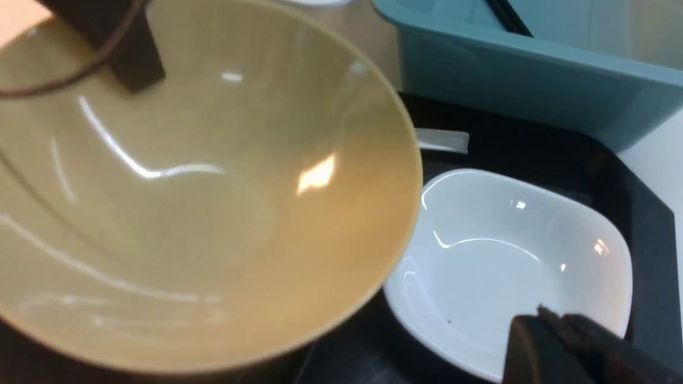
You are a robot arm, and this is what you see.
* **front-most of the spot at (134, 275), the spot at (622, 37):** the spot at (134, 275)
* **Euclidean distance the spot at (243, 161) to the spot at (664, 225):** 10.3 inches
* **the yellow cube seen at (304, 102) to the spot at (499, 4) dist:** no yellow cube in view
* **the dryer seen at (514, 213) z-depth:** not visible
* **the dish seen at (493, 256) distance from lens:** 13.5 inches
